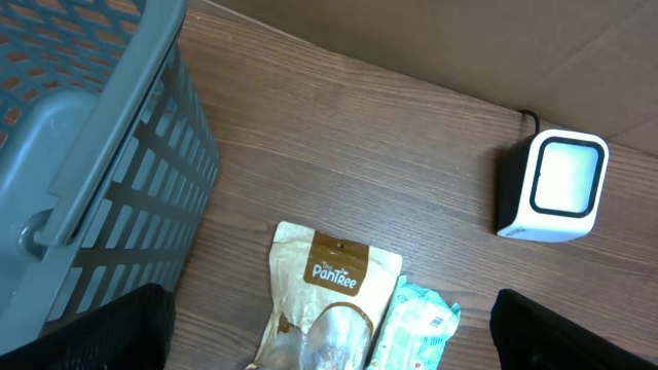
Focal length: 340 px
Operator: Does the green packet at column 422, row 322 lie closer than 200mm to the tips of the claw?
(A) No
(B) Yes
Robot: A
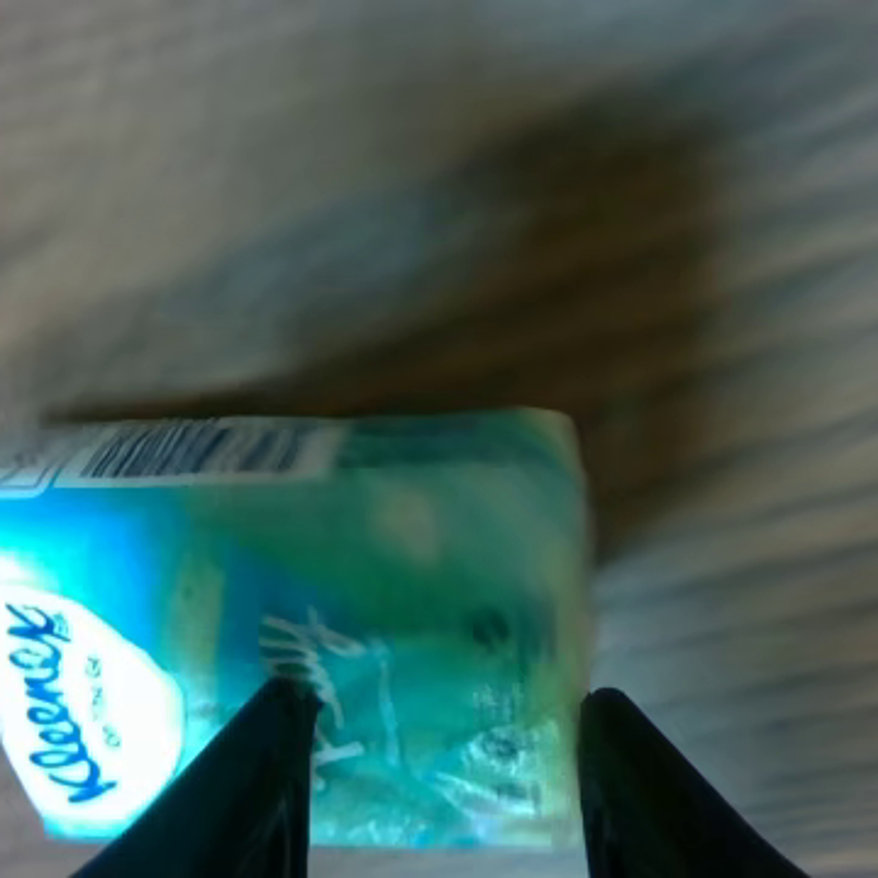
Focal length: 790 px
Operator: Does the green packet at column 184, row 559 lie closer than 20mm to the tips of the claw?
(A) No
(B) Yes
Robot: A
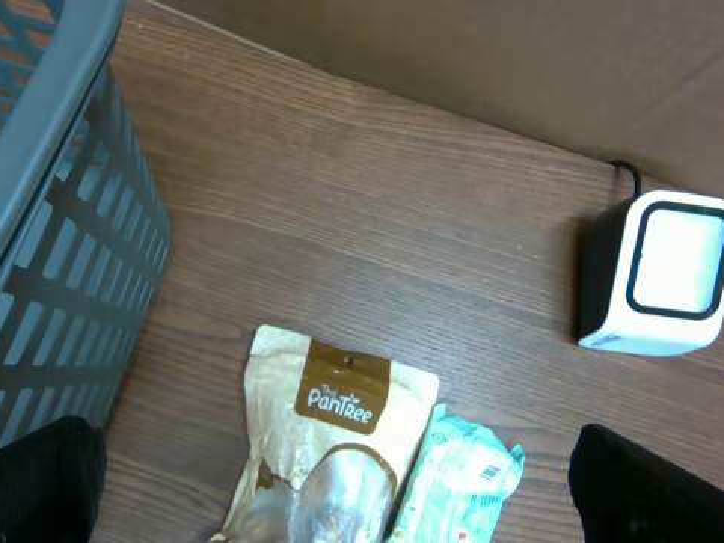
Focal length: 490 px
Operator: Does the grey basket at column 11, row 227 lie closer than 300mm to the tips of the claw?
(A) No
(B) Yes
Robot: B
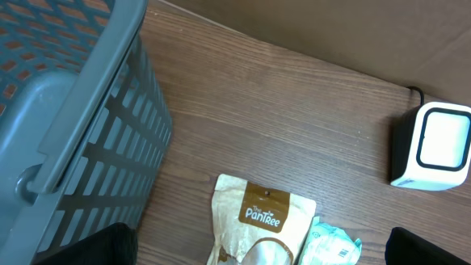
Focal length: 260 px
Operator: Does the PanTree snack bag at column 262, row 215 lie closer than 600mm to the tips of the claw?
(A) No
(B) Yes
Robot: B
